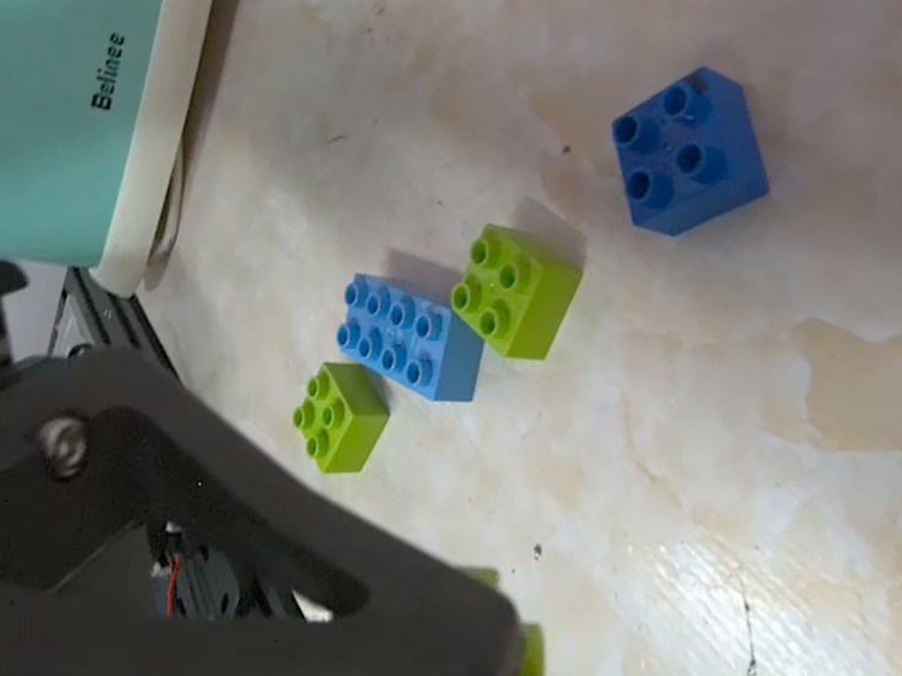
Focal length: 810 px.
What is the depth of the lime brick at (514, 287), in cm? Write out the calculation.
Physical span ≈ 3.6 cm
Opposite edges: (489, 345), (536, 240)
Span in pixels = √((536 - 489)² + (345 - 240)²) = 115 px
Depth = focal length × physical span / span in pixels = 810 × 3.6 / 115 = 25.4 cm
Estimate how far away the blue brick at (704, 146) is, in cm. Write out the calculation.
Physical span ≈ 3.6 cm
Opposite edges: (620, 169), (754, 133)
Span in pixels = √((754 - 620)² + (169 - 133)²) = 139 px
Depth = focal length × physical span / span in pixels = 810 × 3.6 / 139 = 21.0 cm
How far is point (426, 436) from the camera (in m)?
0.321
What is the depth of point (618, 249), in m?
0.256
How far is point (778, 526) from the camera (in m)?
0.208
